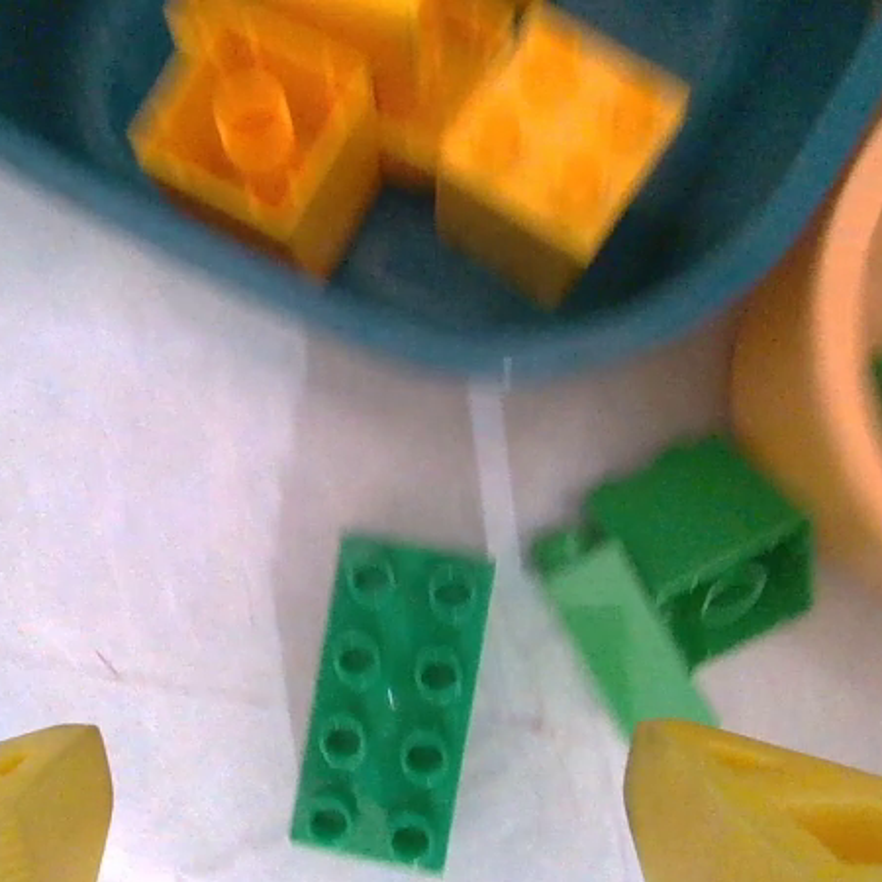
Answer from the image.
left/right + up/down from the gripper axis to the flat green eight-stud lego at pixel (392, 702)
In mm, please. Right: 6 millimetres, down: 34 millimetres.
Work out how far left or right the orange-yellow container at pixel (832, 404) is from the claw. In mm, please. Right: 63 millimetres.
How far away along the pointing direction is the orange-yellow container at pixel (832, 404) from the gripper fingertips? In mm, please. About 29 millimetres.
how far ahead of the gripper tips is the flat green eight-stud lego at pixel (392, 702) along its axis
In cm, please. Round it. About 5 centimetres.
